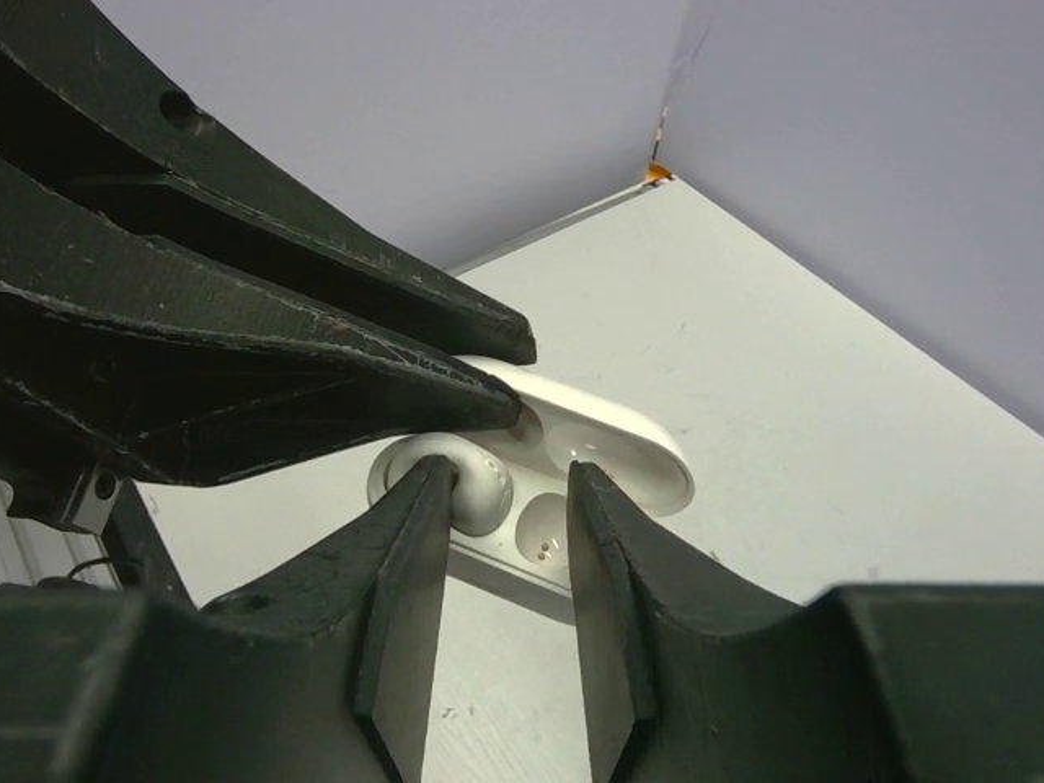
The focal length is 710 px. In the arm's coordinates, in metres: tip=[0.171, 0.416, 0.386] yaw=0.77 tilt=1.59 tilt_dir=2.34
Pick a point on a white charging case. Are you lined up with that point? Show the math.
White charging case: at (576, 428)
Spot straight below the gripper: (507, 477)
Offset right in the picture ≈ 0.014 m
Offset up in the picture ≈ 0.004 m
Picture right, in the arm's axes = (cos(yaw), sin(yaw)) = (cos(0.77), sin(0.77)) = (0.718, 0.696)
Picture up, in the arm's axes = (-sin(yaw), cos(yaw)) = (-0.696, 0.718)
Move = offset right × picture right + offset up × picture up = 0.014 × (0.718, 0.696) + 0.004 × (-0.696, 0.718) = (0.007, 0.013) m
Goal = tip + move = (0.171, 0.416) + (0.007, 0.013) = (0.178, 0.429) m
Distance to move = √(0.007² + 0.013²) = 0.015 m
Lined up (within 0.02 m)? 0.015 < 0.02, so yes
